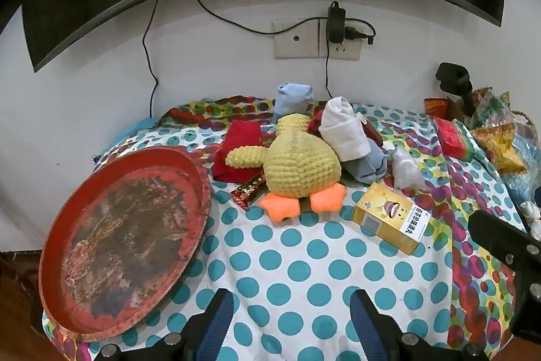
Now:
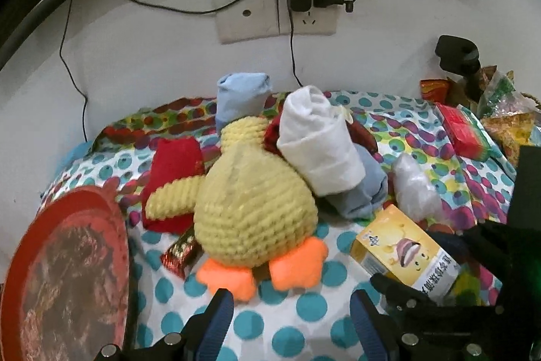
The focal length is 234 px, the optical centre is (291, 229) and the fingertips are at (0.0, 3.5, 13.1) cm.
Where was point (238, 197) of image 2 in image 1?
[299, 149]
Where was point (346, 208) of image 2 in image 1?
[358, 173]
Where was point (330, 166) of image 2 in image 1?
[350, 142]
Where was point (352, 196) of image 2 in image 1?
[363, 166]
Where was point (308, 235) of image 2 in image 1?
[335, 181]
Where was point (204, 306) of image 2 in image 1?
[261, 223]
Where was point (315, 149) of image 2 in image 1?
[342, 132]
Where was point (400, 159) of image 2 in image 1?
[396, 149]
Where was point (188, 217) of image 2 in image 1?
[254, 169]
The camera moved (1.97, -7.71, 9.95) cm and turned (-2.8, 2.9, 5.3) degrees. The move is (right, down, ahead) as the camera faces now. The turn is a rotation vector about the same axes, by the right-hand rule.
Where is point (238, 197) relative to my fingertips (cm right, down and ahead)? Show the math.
Same point in image 1: (299, 149)
Lens distortion: too large to triangulate
Depth ≈ 13.6 cm
Right of the camera = (x - centre x) × depth / focal length = (238 - 291) × 13.6 / 234 = -3.1 cm
Down from the camera = (y - centre y) × depth / focal length = (197 - 229) × 13.6 / 234 = -1.9 cm
Offset = (right, down, depth) - fingertips = (-3.1, -1.9, 13.6) - (0.0, 3.5, 13.1) = (-3.1, -5.4, 0.5) cm
Is that point where the fingertips would close? no
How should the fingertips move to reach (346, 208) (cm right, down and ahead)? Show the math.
Same point in image 1: (358, 173)
Lens distortion: small
Without the rotation = (358, 173) rotated by (2.8, -2.9, -5.3) degrees = (340, 156)
Shift in y = 156 - 208 = -52 px
Pixels from centre = 156 - 229 = -73 px
Depth = (focal length × move down - pixels from centre × move ahead) / shift = (234 × (-7.71) - (-73) × 9.95) / (-52) = (-1804.14 - (-726.35)) / (-52) = -1077.79 / (-52) = 20.7 cm
Right of the camera ≈ 5.0 cm
Down from the camera ≈ -1.9 cm
Offset = (right, down, depth) - fingertips = (5.0, -1.9, 20.7) - (0.0, 3.5, 13.1) = (5.0, -5.4, 7.6) cm
Is that point where the fingertips would close? no
